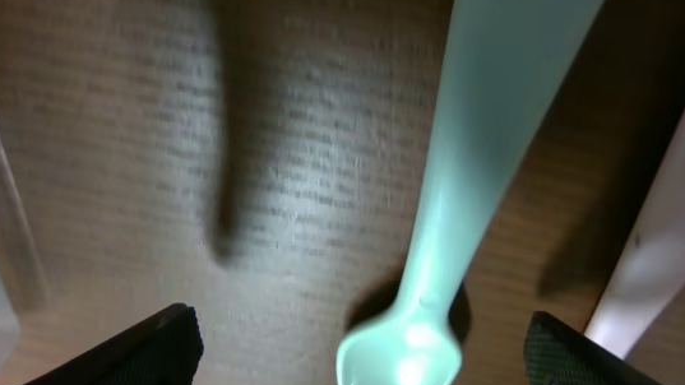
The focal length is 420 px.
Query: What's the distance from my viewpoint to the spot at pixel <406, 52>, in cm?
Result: It's 6.9 cm away.
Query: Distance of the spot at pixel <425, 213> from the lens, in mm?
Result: Close to 84 mm.
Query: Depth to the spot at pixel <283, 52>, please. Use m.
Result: It's about 0.071 m away.
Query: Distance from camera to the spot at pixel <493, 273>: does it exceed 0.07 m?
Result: yes
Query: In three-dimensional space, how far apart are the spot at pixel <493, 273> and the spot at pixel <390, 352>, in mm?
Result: Looks like 34 mm.
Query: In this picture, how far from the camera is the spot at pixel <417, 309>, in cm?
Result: Approximately 9.6 cm.
